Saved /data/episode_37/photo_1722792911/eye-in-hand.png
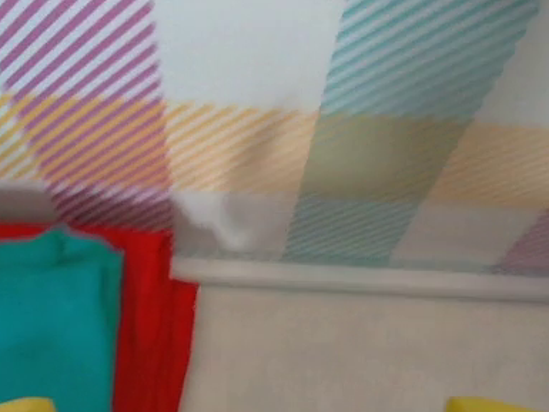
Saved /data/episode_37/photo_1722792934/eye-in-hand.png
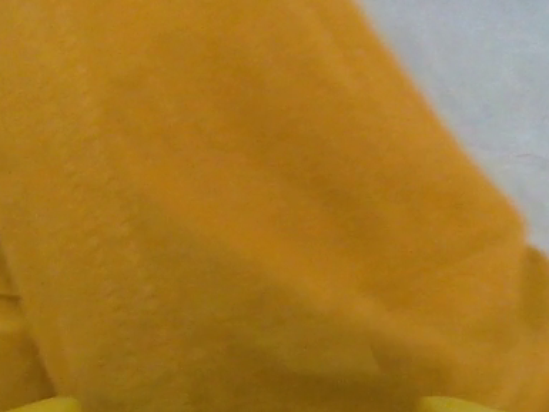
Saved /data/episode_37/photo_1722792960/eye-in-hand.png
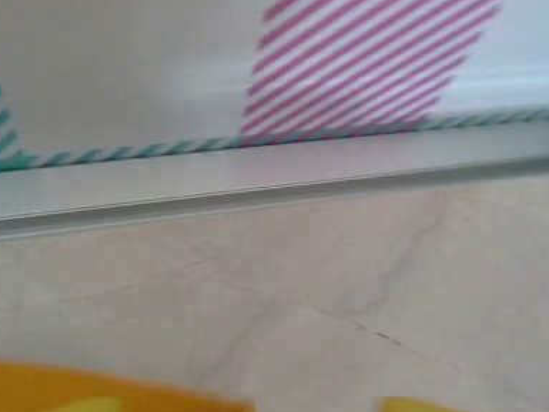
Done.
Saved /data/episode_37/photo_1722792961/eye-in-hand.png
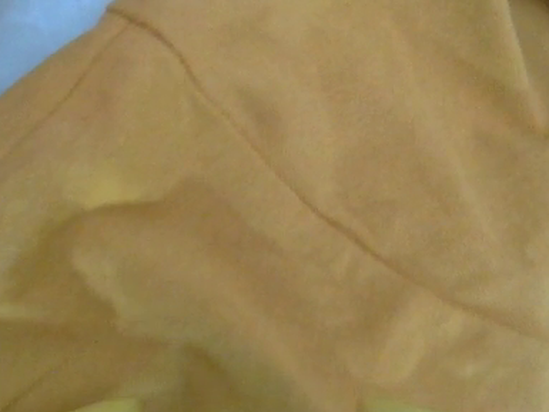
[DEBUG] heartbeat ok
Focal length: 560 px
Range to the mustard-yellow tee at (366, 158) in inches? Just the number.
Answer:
4.9
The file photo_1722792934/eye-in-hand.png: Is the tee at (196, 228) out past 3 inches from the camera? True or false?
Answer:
true
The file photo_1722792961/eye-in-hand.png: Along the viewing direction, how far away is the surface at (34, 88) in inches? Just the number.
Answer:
3.8
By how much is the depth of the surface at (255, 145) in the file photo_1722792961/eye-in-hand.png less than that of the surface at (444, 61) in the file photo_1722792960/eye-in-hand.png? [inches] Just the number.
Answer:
4.5
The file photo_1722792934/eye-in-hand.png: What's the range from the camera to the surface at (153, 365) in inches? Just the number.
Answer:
3.8
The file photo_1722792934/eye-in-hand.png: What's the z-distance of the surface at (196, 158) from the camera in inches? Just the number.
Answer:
4.1
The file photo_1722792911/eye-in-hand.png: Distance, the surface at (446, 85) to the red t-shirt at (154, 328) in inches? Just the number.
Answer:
9.2
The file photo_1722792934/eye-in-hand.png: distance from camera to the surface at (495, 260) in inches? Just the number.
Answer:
4.6
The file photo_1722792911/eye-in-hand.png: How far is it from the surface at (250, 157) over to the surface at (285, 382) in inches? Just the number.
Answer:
6.6
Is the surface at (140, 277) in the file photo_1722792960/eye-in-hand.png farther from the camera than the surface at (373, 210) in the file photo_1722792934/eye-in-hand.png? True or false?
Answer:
true
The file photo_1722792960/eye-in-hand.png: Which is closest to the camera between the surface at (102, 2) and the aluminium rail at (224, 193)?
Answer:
surface at (102, 2)
